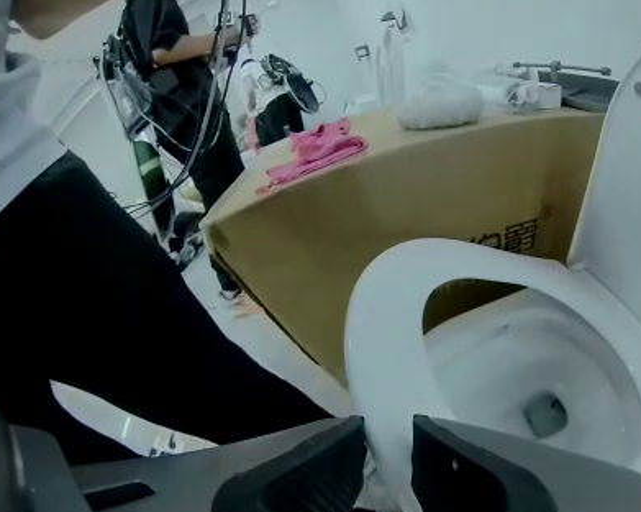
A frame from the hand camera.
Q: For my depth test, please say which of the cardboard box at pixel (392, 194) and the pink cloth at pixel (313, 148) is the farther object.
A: The pink cloth.
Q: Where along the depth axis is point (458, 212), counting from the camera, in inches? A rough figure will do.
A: 14 inches.
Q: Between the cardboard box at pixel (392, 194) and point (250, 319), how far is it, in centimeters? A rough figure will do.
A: 122 centimeters.
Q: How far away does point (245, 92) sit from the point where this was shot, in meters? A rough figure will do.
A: 2.94 meters.
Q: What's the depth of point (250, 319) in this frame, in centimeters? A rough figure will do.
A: 138 centimeters.
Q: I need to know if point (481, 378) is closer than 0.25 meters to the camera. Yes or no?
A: No.
